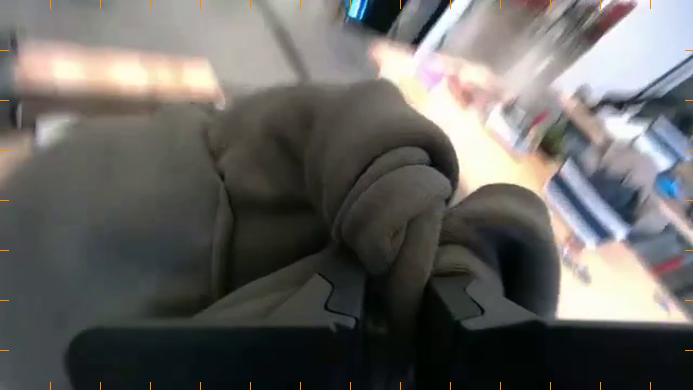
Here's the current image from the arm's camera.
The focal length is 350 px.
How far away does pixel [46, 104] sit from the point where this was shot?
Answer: 0.528 meters
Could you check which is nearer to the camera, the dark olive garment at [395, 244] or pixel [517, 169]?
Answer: the dark olive garment at [395, 244]
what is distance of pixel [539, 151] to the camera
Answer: 1.255 meters
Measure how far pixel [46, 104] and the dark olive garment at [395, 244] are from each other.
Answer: 0.661 meters
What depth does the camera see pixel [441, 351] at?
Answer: 0.066 meters
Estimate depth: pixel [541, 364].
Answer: 0.037 meters
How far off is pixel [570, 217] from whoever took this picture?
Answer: 1.017 meters
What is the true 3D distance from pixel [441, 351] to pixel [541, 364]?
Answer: 0.031 meters
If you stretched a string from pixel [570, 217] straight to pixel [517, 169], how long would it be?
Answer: 0.202 meters
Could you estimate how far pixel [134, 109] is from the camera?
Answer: 0.601 meters
